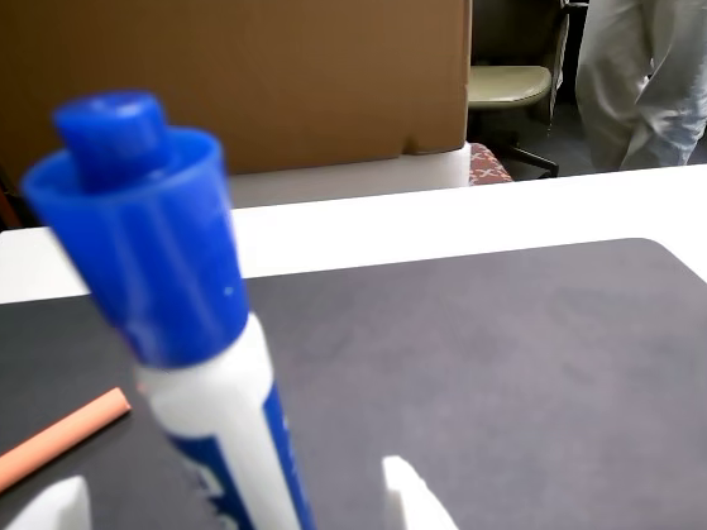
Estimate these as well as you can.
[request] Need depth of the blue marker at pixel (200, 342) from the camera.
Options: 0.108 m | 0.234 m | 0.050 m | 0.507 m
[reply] 0.050 m
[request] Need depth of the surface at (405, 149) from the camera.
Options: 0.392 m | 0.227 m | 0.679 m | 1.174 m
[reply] 0.392 m
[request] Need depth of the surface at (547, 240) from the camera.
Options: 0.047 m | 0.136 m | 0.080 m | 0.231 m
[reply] 0.231 m
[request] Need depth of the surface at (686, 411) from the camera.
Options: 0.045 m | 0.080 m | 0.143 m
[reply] 0.143 m
